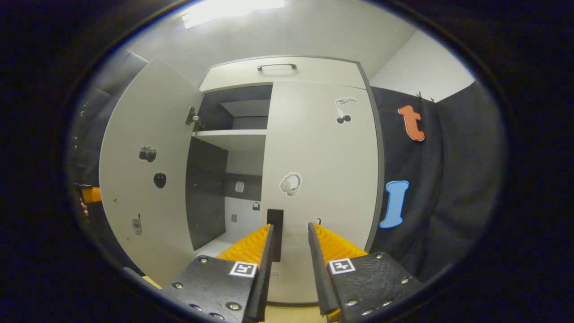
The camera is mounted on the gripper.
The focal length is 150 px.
(1) Distance from camera to pixel 191,154: does it exceed 50 cm?
Solution: No
(2) What's the distance from my viewpoint to pixel 239,217 (centimeters)? Just the number.
Solution: 59.1
(3) Pixel 257,174 is how far from the camera (centimeters)? Just the number.
Solution: 60.8
(4) Quick one: pixel 392,137 nearer the lens than pixel 296,205?
Solution: No
